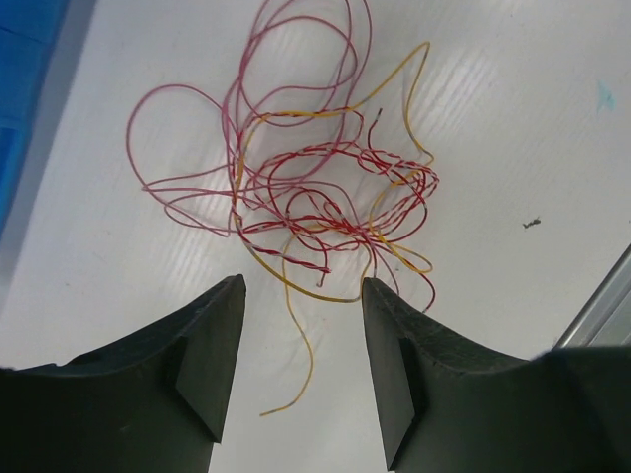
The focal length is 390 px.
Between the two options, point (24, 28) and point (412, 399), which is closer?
point (412, 399)

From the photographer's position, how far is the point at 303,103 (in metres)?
0.225

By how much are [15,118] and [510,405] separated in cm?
23.6

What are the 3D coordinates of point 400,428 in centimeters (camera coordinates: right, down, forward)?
(1.8, 4.0, 7.9)

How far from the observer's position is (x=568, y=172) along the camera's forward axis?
24.5 cm

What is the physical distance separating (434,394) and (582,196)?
0.252 meters

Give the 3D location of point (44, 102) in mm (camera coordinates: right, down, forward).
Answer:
(-151, -74, 216)

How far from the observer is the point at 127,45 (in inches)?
8.33

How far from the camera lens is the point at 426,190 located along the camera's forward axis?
242mm

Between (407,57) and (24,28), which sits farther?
(407,57)

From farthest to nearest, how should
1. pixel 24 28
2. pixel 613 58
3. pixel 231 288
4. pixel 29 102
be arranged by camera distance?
pixel 613 58 → pixel 29 102 → pixel 24 28 → pixel 231 288

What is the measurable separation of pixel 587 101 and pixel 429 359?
243 millimetres

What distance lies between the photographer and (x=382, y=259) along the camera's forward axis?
252mm

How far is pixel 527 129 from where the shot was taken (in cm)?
23.6

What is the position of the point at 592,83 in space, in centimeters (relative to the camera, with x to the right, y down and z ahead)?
(16.7, -9.2, 23.2)

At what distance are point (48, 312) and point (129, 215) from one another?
0.086 m

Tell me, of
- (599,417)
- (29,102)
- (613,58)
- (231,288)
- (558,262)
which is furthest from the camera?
(558,262)

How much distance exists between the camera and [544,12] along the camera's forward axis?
22.0cm

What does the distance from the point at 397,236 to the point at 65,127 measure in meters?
0.206

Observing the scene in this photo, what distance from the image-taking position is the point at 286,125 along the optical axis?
22.3cm

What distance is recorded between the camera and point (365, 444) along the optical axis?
28.9 cm

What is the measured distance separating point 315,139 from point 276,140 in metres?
0.023

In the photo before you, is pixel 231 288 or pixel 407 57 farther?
pixel 407 57
